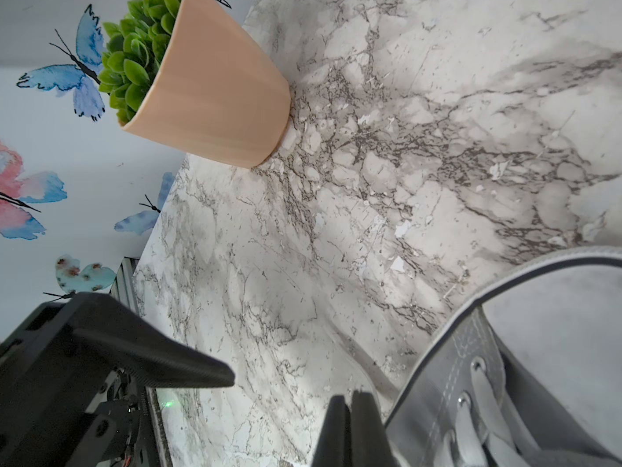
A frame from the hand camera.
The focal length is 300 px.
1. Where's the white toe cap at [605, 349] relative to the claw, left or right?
Right
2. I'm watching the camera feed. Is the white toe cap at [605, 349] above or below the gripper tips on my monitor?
Above
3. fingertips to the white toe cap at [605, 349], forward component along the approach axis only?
11 mm
